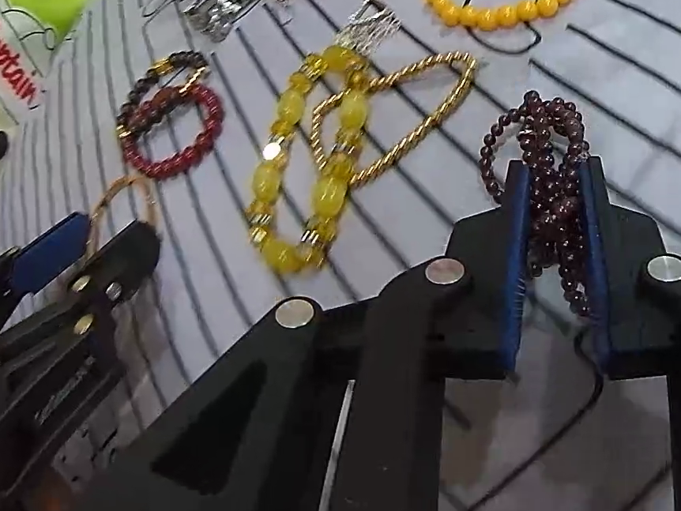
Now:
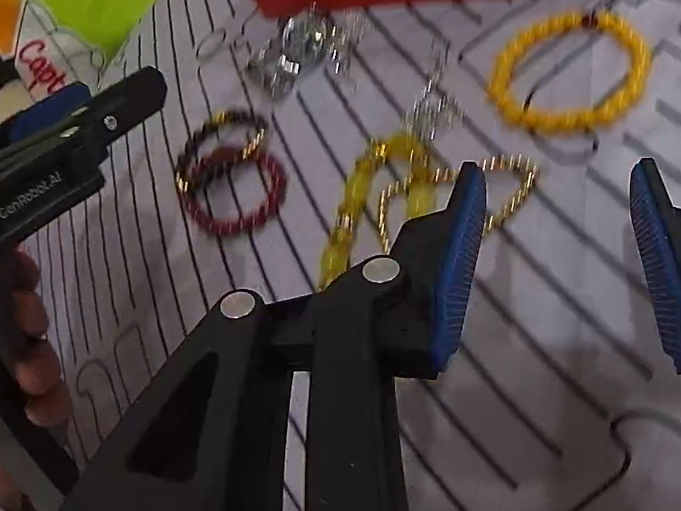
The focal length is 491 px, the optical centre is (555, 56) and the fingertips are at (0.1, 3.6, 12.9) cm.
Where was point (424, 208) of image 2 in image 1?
[360, 118]
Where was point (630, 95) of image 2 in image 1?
out of view
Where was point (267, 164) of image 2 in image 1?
[205, 99]
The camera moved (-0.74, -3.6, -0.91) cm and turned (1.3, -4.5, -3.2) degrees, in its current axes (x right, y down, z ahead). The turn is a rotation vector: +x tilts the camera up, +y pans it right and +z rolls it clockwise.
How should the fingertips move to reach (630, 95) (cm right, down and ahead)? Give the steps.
Same point in image 1: out of view, so can't triangulate
Depth by eye ≈ 18.5 cm
Right of the camera = (x - centre x) * depth / focal length = (630 - 555) * 18.5 / 491 = 2.8 cm
Down from the camera = (y - centre y) * depth / focal length = (95 - 56) * 18.5 / 491 = 1.5 cm
From the fingertips = (right, down, depth) - fingertips = (2.8, 1.5, 18.5) - (0.1, 3.6, 12.9) = (2.7, -2.1, 5.6) cm
Between the fingers? no
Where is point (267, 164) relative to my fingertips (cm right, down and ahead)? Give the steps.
Same point in image 1: (205, 99)
Lens distortion: too large to triangulate
Depth by eye ≈ 19.6 cm
Right of the camera ≈ -13.4 cm
Down from the camera ≈ 5.0 cm
From the fingertips = (right, down, depth) - fingertips = (-13.4, 5.0, 19.6) - (0.1, 3.6, 12.9) = (-13.5, 1.4, 6.7) cm
Between the fingers? no
